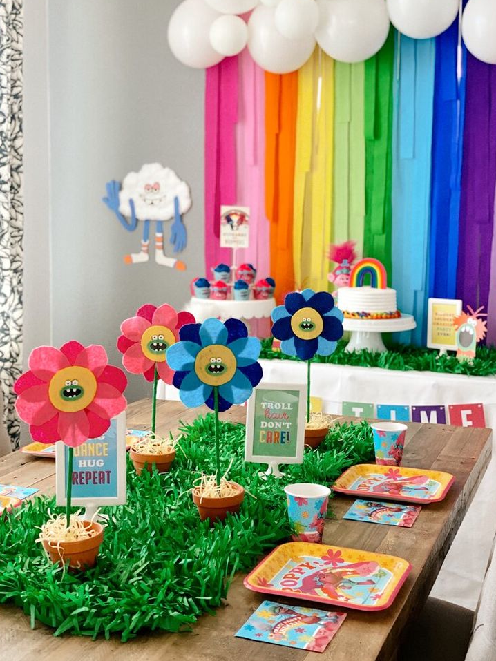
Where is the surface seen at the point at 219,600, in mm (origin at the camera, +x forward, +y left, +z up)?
(1195, 42, -393)

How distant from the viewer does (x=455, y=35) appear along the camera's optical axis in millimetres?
3268

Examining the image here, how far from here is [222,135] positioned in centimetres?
367

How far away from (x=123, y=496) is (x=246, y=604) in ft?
1.08

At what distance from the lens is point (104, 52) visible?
3838 mm

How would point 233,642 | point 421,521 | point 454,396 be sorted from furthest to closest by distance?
point 454,396, point 421,521, point 233,642

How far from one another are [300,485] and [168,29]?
2.76 meters

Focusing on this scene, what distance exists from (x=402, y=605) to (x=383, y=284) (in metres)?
2.25

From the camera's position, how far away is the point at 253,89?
360cm

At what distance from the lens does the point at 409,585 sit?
128cm

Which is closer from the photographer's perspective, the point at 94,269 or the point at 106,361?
the point at 106,361

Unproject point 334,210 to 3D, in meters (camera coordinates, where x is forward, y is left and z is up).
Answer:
(3.53, -0.37, 0.52)

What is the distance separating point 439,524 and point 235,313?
1.92 meters

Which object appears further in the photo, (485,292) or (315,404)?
(485,292)

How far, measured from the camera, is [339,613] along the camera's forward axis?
3.90 feet

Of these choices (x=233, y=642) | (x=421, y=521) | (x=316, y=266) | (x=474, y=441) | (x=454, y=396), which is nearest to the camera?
(x=233, y=642)

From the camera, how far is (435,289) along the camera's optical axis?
11.2 ft

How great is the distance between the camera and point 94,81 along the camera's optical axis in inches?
152

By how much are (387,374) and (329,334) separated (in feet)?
3.69

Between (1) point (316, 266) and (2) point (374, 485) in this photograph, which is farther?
(1) point (316, 266)

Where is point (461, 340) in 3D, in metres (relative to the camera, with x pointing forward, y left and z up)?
(3.21, -0.83, -0.04)

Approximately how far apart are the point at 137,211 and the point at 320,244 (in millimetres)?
904

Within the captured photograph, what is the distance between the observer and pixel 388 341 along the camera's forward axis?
3.50 m
